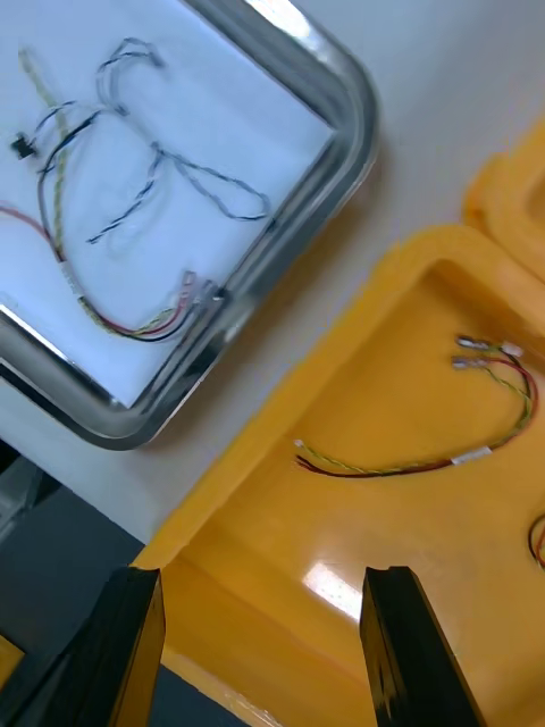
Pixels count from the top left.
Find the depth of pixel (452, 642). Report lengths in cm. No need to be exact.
33 cm
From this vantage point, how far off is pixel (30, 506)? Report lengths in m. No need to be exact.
0.63 m
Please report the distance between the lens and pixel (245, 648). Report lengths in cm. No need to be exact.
31 cm
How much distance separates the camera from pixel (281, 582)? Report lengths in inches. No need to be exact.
13 in
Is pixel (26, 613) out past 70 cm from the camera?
yes
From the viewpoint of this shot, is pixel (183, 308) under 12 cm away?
no
